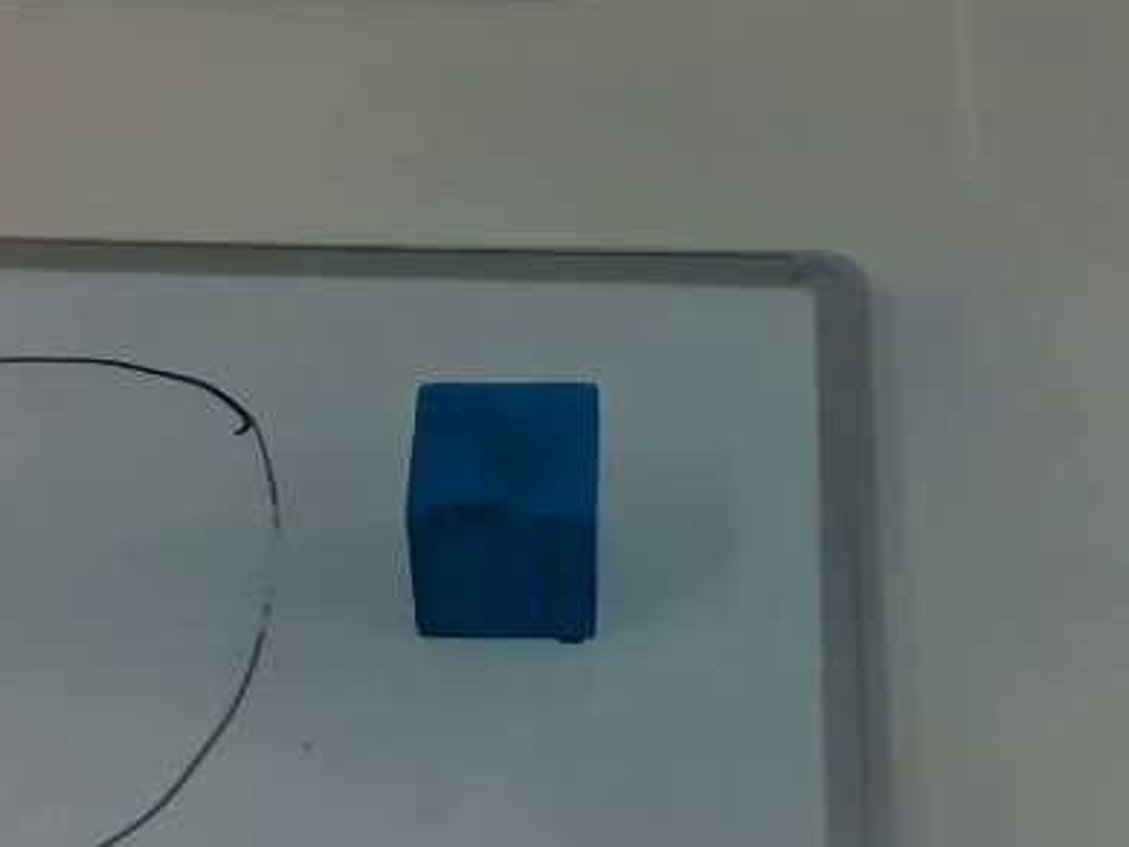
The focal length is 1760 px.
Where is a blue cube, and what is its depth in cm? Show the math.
Position in the image: (509, 456)
Endpoints: (502, 384), (502, 636)
Apparent size = 636 - 384 = 252 px
Physical size: about 6.8 cm
Distance = focal length * physical size / apparent size = 1760 * 6.8 / 252 = 47.5 cm
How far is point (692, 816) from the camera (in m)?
0.445
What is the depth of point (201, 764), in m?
0.462
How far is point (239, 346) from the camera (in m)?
0.570
